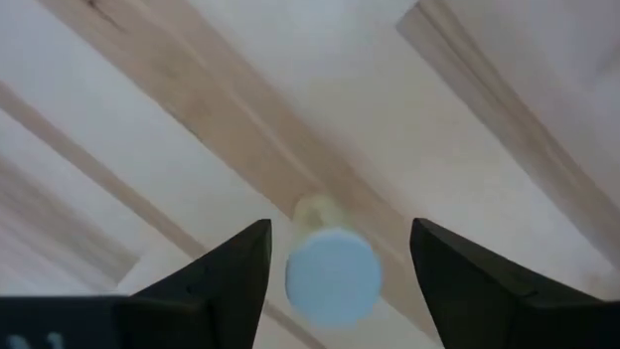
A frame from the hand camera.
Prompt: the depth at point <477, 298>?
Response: 2.7 in.

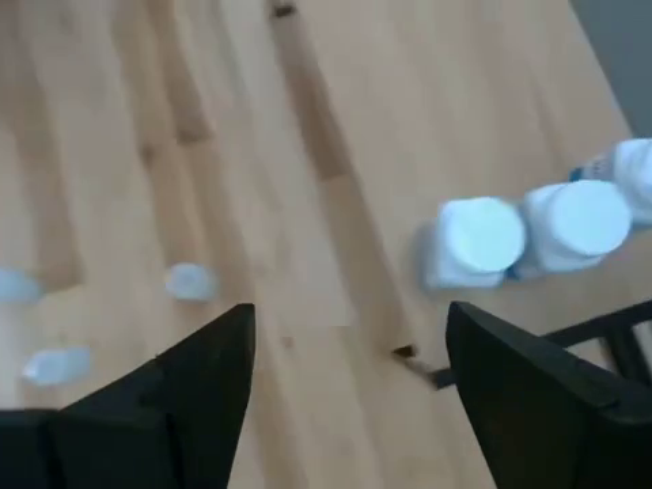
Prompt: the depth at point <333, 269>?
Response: 18.0 in.

